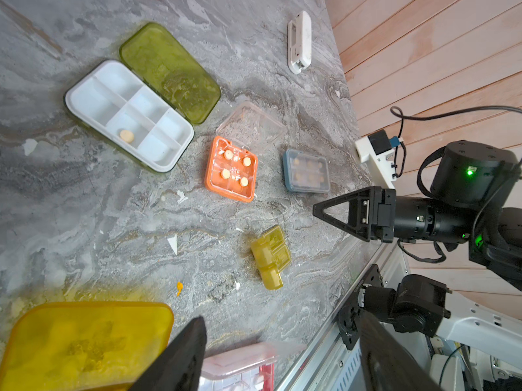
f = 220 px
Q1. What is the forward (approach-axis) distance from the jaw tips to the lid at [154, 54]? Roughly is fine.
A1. ~22 centimeters

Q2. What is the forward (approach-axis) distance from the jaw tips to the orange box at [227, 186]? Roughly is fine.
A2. ~18 centimeters

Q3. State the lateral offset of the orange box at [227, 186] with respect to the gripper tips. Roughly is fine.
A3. 7 centimeters to the left

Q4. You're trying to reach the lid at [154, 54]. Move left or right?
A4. left

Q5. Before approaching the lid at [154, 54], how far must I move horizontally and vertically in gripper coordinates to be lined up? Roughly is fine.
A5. 14 centimeters to the left, then 11 centimeters up

